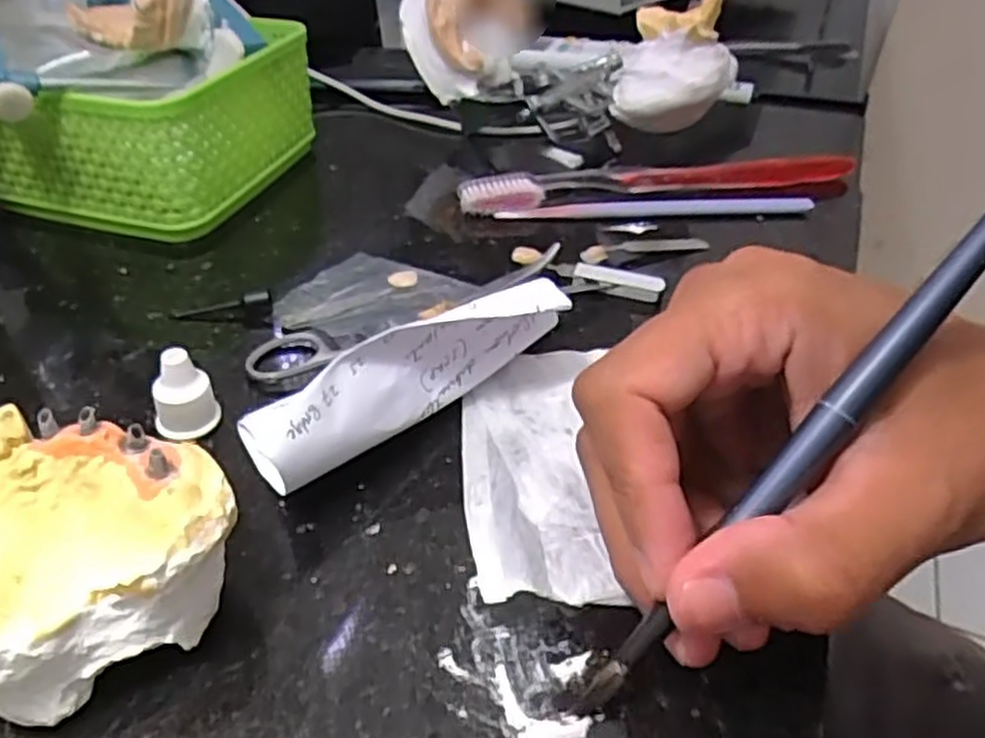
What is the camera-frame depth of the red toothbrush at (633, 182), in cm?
35.9
